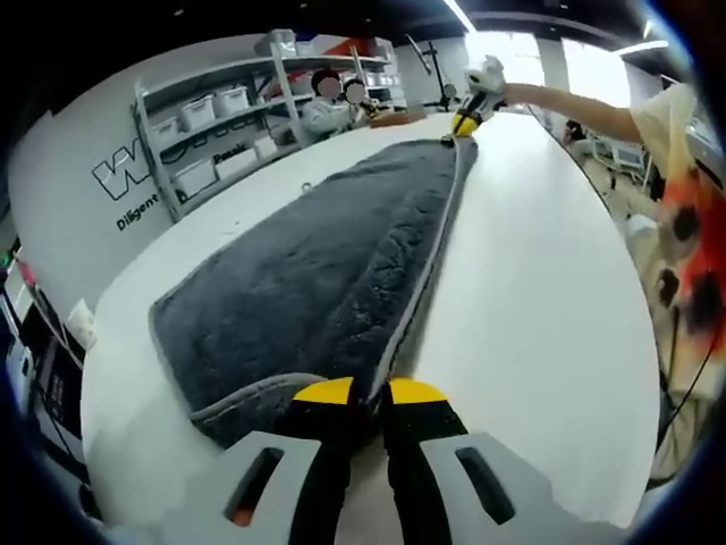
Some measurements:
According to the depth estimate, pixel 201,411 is 11cm from the camera.
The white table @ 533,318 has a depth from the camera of 13cm.
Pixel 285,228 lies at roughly 30cm from the camera.
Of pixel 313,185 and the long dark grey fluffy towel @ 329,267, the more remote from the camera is pixel 313,185.
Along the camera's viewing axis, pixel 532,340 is 12cm out.
